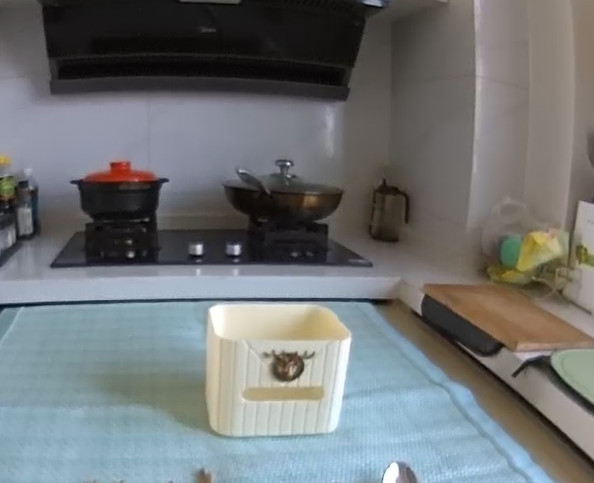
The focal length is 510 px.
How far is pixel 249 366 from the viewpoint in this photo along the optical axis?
0.554m

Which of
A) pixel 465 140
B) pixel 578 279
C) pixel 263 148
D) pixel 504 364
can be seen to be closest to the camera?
pixel 504 364

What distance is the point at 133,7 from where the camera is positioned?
123.0 cm

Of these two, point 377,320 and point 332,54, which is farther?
point 332,54

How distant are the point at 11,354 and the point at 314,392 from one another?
0.503 metres

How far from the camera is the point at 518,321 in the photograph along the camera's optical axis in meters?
0.870

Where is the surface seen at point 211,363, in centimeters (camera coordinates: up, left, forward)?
(-14.0, 9.8, 57.5)

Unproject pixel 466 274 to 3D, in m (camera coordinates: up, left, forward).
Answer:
(-0.065, -0.433, 1.256)

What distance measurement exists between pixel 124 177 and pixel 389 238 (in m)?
0.839

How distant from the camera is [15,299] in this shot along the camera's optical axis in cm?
93.1

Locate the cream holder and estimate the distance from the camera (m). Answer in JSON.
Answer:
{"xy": [278, 379], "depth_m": 0.564}

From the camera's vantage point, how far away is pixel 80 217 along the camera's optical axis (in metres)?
1.484

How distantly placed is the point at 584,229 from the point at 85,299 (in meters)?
1.150

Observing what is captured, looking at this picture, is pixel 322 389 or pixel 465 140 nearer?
pixel 322 389

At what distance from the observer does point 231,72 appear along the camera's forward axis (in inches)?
57.07

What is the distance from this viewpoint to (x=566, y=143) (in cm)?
115.1

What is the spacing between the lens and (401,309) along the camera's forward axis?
44.54 inches

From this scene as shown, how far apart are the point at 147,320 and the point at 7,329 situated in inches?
10.45
